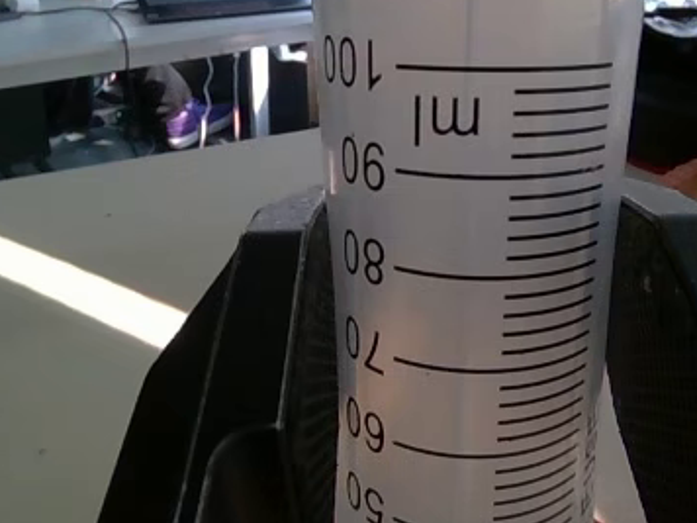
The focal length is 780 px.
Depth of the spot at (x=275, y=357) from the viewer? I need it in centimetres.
The camera is 6.5 centimetres from the spot at (x=275, y=357).
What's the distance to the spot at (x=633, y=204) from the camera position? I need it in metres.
Roughly 0.082 metres.
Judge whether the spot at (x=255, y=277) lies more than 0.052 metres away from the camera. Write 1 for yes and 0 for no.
1
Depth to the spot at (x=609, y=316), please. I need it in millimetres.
Somewhere near 90 millimetres.
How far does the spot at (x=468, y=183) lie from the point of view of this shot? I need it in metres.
0.075 metres or so.
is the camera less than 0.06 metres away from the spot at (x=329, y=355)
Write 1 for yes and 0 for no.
0
